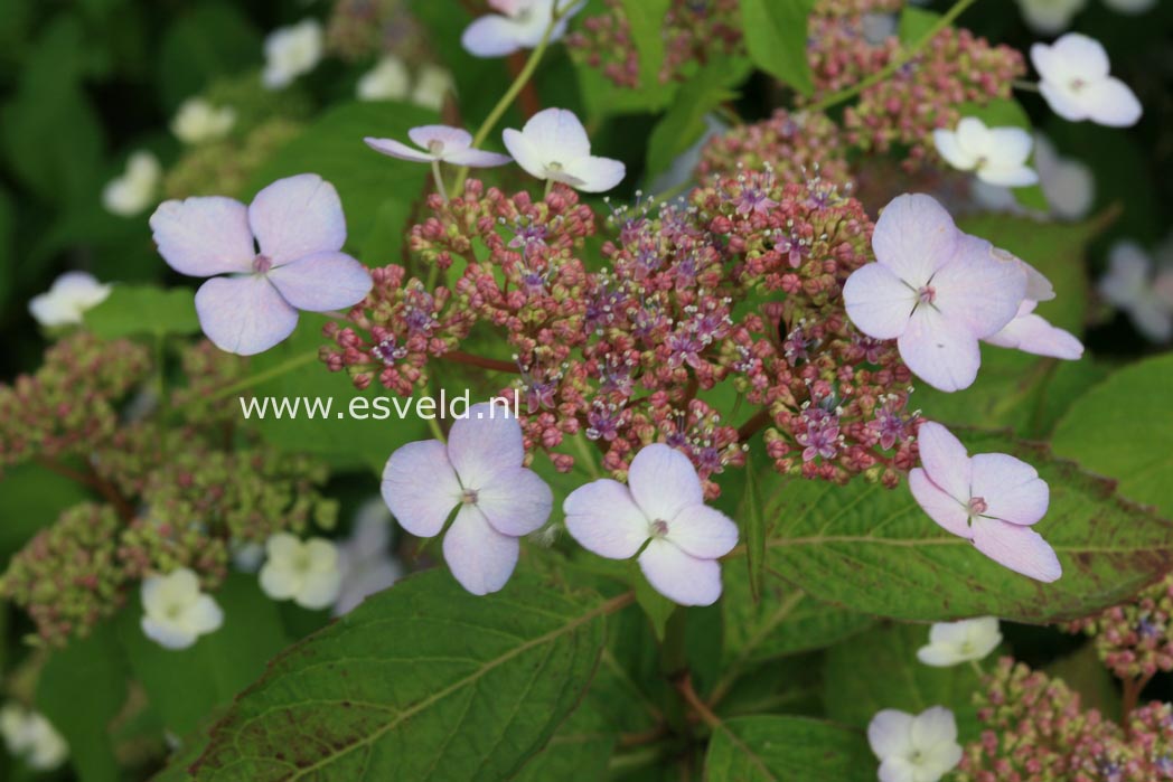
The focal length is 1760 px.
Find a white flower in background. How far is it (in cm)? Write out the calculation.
Position in the image: (562, 152)
Edge pixels: (507, 128), (618, 181)
Span in the image = sqrt((618 - 507)^2 + (181 - 128)^2) = 123 px
Physical span ≈ 1.9 cm
Distance = focal length * physical span / span in the image = 1760 * 1.9 / 123 = 27.2 cm
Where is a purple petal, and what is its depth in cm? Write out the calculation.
Position in the image: (244, 313)
Edge pixels: (196, 300), (294, 327)
Span in the image = sqrt((294 - 196)^2 + (327 - 300)^2) = 102 px
Physical span ≈ 1.4 cm
Distance = focal length * physical span / span in the image = 1760 * 1.4 / 102 = 24.2 cm
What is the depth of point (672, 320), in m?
0.248
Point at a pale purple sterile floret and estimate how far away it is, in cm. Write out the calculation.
Position in the image: (263, 270)
Edge pixels: (160, 253), (366, 270)
Span in the image = sqrt((366 - 160)^2 + (270 - 253)^2) = 207 px
Physical span ≈ 3.0 cm
Distance = focal length * physical span / span in the image = 1760 * 3.0 / 207 = 25.5 cm
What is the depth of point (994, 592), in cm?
26.1
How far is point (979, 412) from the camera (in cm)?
31.8
